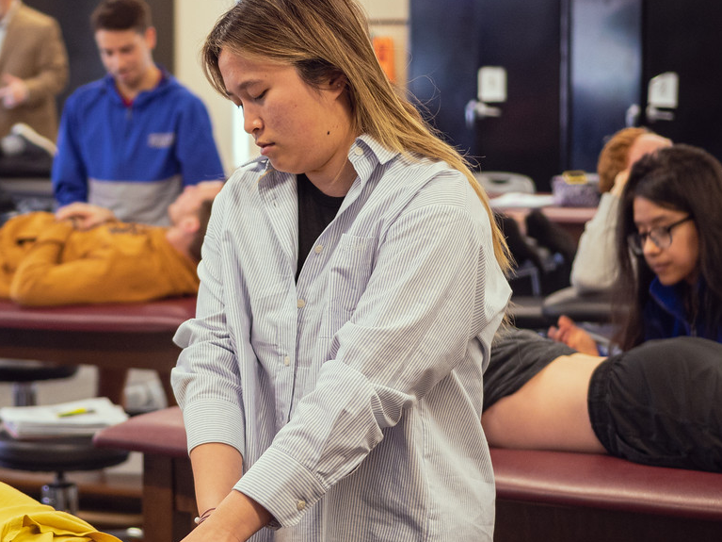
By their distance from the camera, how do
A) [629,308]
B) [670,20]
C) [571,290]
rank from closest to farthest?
[629,308] → [571,290] → [670,20]

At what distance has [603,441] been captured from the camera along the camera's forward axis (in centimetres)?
254

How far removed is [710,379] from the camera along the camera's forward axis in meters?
2.46

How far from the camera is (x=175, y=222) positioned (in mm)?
4092

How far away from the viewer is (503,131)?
7899 mm

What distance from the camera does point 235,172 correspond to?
6.22 ft

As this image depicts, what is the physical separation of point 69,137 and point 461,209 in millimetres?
3091

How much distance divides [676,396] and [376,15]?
21.5ft

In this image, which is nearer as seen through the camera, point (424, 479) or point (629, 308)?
point (424, 479)

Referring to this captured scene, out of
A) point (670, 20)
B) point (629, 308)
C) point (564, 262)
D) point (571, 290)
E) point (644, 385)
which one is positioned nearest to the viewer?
point (644, 385)

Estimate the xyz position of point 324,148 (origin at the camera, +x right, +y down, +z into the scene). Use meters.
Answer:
(-0.04, -0.15, 1.73)

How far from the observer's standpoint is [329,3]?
5.54 feet

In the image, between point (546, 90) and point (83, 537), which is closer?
point (83, 537)

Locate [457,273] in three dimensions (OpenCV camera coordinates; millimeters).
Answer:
(111, 3, 1695)

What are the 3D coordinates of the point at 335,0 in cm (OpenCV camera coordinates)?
(-3, -32, 170)

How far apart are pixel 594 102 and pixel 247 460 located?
6023mm

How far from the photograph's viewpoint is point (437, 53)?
7961mm

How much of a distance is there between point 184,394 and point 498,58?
6146mm

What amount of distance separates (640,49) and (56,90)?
2.92m

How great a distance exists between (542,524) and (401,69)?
634 centimetres

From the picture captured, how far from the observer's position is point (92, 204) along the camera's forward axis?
4.63 metres

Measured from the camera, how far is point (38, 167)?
6571 mm
